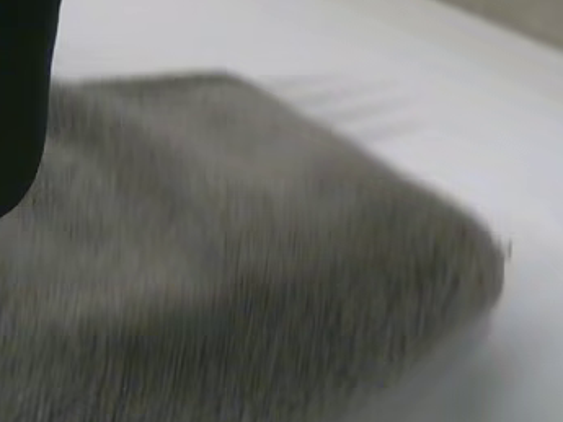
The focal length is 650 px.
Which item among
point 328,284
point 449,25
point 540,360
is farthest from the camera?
point 449,25

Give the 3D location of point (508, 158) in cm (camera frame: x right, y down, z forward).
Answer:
(14.4, -3.3, 39.8)

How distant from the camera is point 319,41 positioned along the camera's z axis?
52.7 centimetres

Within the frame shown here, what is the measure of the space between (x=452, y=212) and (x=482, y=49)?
41.5 cm

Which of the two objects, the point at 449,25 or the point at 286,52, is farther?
the point at 449,25

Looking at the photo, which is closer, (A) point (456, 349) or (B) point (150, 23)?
(A) point (456, 349)

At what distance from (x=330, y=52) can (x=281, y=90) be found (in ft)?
0.330

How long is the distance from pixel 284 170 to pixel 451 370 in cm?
9.7

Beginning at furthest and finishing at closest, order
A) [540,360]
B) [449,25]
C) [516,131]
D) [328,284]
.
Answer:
[449,25]
[516,131]
[540,360]
[328,284]

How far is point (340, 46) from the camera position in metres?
0.528

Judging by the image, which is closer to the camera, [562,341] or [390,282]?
[390,282]

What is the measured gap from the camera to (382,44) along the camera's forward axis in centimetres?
55.5

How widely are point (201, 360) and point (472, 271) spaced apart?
0.322 feet

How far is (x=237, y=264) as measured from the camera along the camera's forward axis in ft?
0.691

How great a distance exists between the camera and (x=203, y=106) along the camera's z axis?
11.15 inches

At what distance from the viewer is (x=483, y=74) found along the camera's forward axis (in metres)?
0.535

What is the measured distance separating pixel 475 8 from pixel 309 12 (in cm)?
24.2

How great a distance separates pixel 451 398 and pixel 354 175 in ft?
0.290

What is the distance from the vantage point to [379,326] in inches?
8.02

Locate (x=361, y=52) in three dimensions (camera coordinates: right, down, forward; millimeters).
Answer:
(66, -131, 521)

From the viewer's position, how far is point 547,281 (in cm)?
29.3

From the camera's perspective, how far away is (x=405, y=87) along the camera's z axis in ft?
1.545

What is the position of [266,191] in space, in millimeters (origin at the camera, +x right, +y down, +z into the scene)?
(-5, -8, 238)
